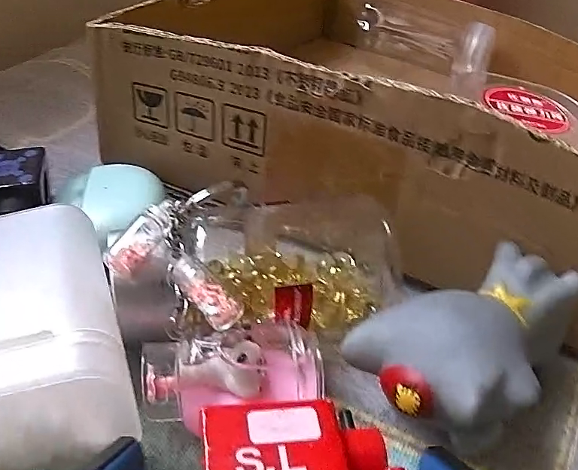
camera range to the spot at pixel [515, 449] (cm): 16.5
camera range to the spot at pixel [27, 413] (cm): 12.7
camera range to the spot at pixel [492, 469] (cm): 15.9
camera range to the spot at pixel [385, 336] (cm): 16.1
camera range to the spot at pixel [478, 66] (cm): 35.6
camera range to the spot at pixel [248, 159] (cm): 22.9
